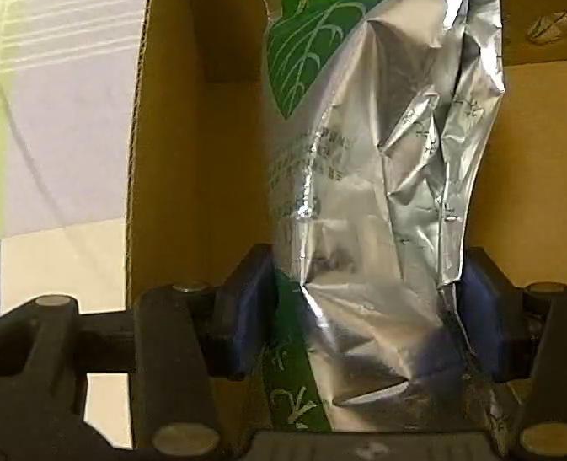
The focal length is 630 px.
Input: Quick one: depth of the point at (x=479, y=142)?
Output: 14.6 cm, roughly.
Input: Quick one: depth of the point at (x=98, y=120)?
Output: 31.1 cm, roughly.
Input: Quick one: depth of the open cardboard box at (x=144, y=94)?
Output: 17.0 cm, roughly.
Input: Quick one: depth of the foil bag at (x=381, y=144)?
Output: 14.0 cm, roughly.
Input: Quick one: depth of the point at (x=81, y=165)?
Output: 30.1 cm, roughly.
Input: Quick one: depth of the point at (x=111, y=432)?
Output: 25.6 cm, roughly.
